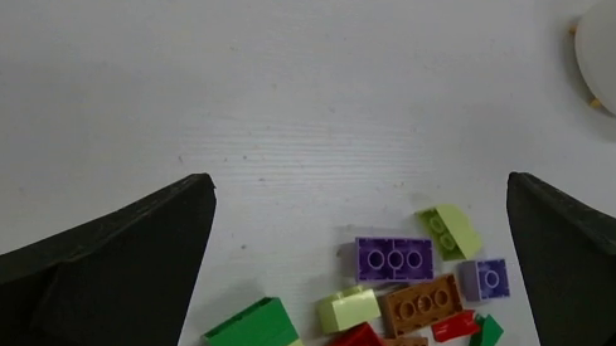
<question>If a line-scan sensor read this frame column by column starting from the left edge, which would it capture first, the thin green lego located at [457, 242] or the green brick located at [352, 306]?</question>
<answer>The green brick.</answer>
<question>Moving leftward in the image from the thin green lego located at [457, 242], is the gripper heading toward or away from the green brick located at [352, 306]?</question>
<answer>Toward.</answer>
